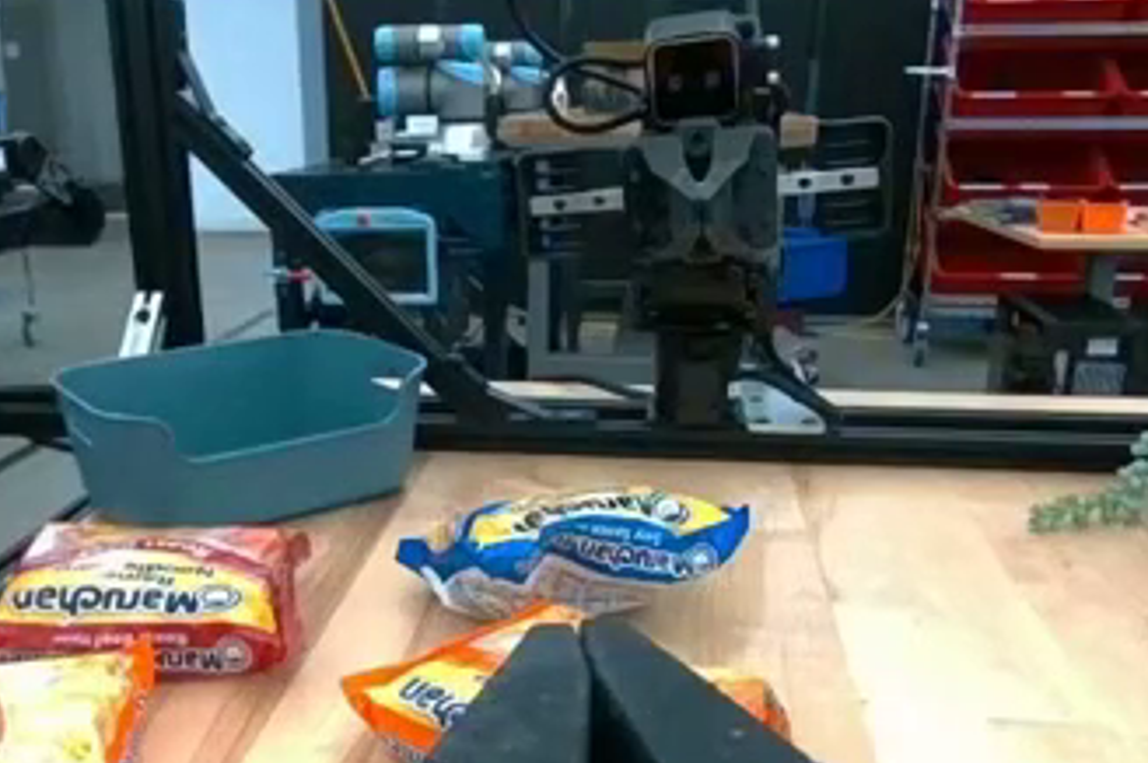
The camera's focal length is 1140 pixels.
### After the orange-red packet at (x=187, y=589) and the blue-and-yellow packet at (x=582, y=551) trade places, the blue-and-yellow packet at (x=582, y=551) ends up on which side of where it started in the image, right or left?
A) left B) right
A

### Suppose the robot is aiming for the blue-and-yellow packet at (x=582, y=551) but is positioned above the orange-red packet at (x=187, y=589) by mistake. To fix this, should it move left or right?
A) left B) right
B

